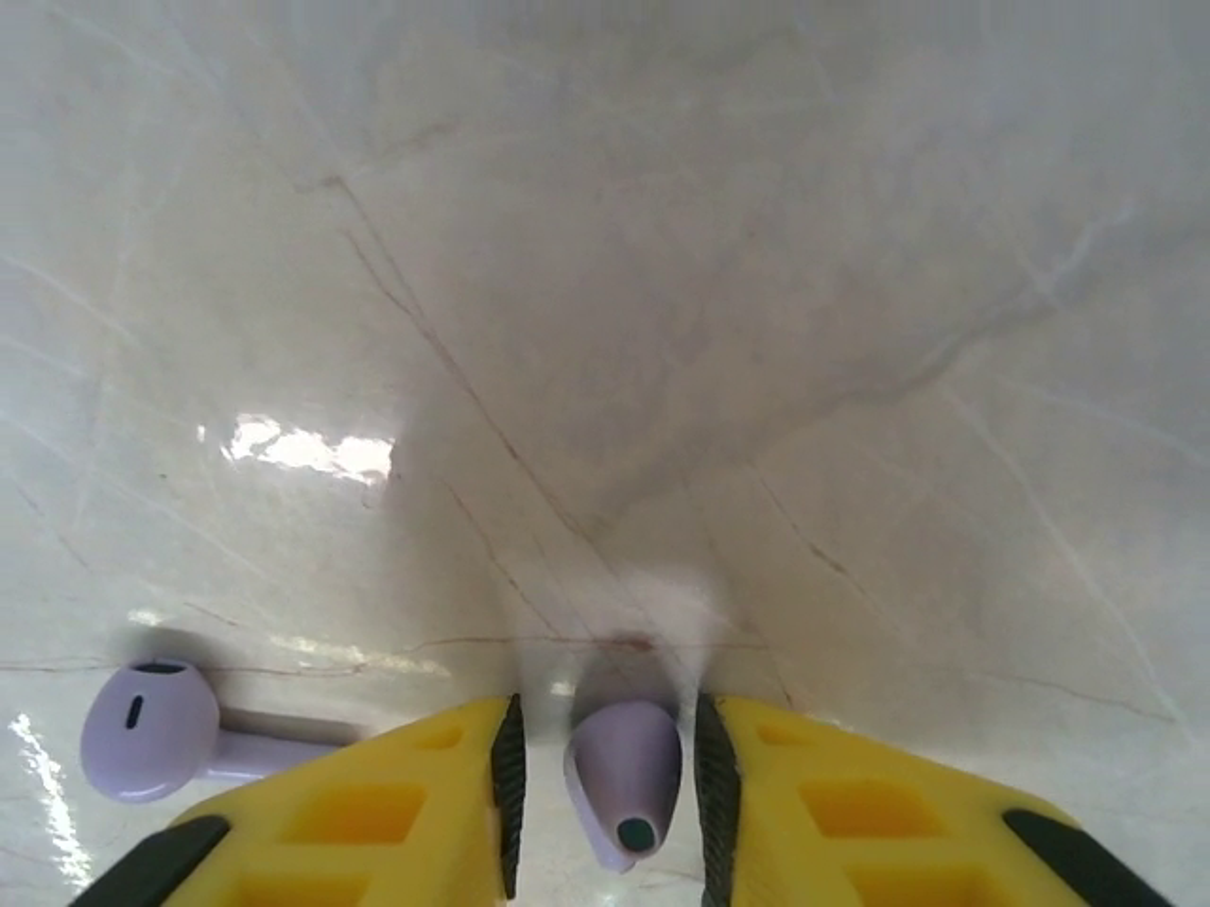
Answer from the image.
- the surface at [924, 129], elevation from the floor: 0.0 inches
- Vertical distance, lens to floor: 2.5 inches
